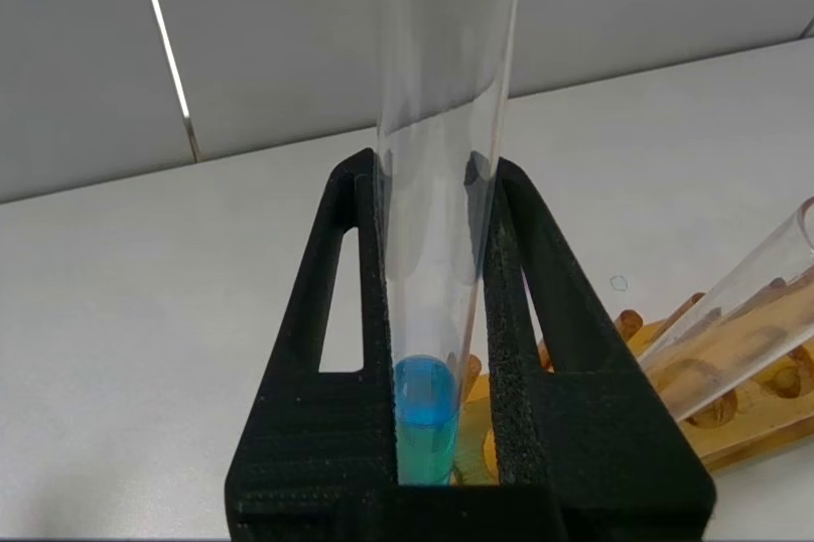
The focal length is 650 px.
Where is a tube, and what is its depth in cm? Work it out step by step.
Pixel: (766, 300)
Edges: (744, 258), (799, 344)
Span in the image = √((799 - 744)² + (344 - 258)²) = 102 px
True span ≈ 1.9 cm
Depth = focal length · true span / span in the image = 650 · 1.9 / 102 = 12.1 cm
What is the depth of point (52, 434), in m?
0.27
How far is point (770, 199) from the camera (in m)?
0.35
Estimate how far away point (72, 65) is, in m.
0.29
